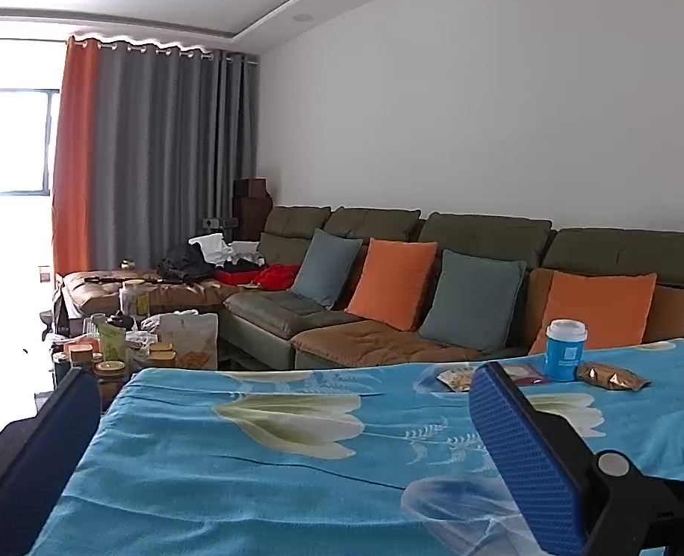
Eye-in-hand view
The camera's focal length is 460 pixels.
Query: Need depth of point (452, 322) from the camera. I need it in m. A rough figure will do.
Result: 1.87 m
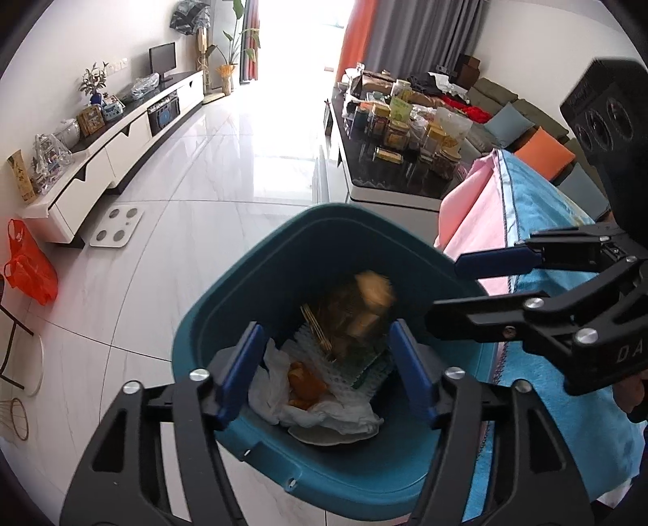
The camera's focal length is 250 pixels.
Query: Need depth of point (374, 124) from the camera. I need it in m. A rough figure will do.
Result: 0.88 m
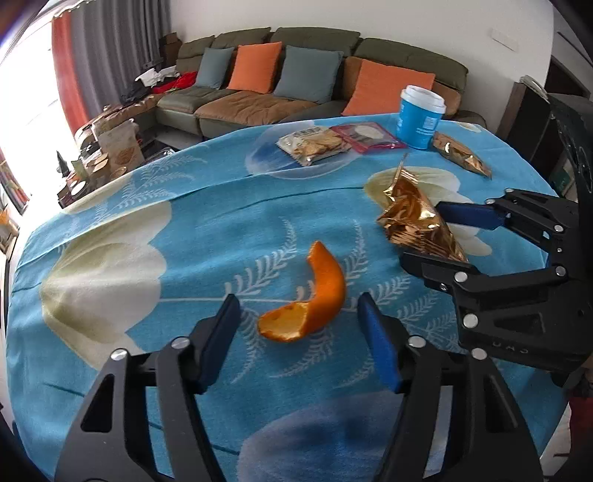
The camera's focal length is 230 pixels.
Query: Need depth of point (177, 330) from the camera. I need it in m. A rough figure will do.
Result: 0.11 m
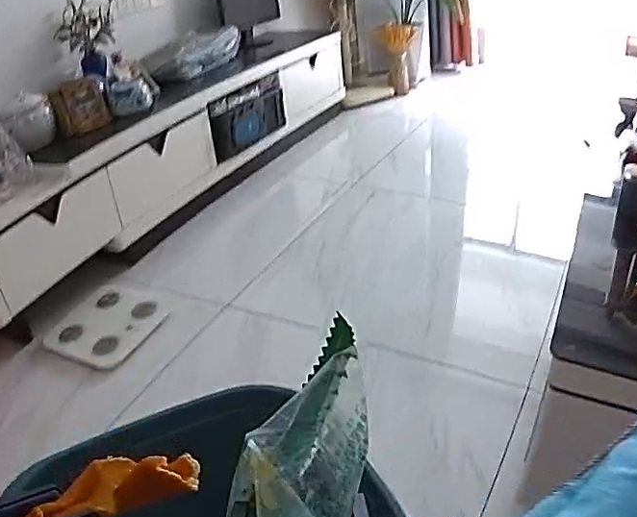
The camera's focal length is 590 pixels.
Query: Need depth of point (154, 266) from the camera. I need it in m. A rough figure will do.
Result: 1.78 m
